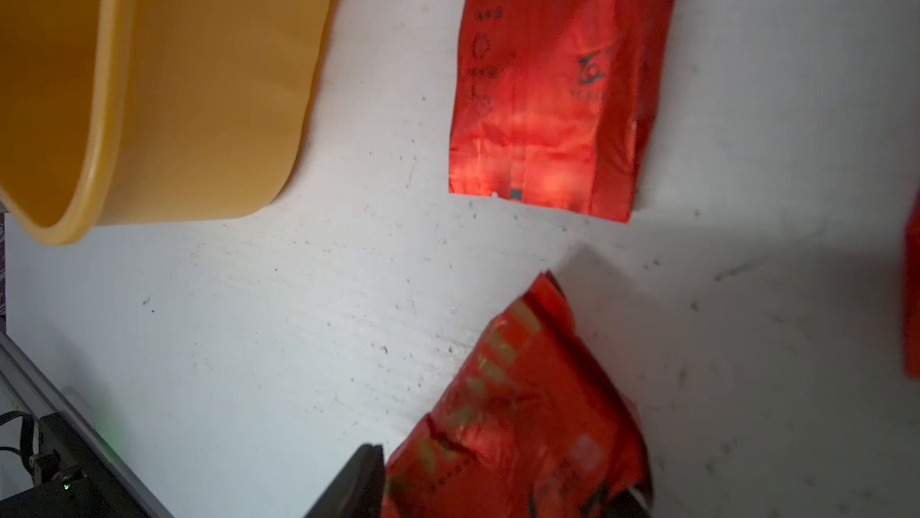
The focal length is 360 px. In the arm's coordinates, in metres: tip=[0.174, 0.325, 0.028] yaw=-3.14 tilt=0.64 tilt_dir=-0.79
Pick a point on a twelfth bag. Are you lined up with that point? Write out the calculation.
Twelfth bag: pixel (518, 427)
Spot straight below the gripper: (474, 462)
Error right in the image: about 0.016 m
Error up in the image: about 0.016 m
Image right, in the arm's axes = (cos(yaw), sin(yaw)) = (cos(-3.14), sin(-3.14)) = (-1.000, -0.002)
Image up, in the arm's axes = (-sin(yaw), cos(yaw)) = (0.002, -1.000)
Move = error right * image right + error up * image up = 0.016 * (-1.000, -0.002) + 0.016 * (0.002, -1.000) = (-0.016, -0.016) m
New position = tip + move = (0.174, 0.325) + (-0.016, -0.016) = (0.158, 0.309) m
Distance to move = sqrt((-0.016)^2 + (-0.016)^2) = 0.023 m
Lined up (within 0.02 m)? 0.023 >= 0.02, so no
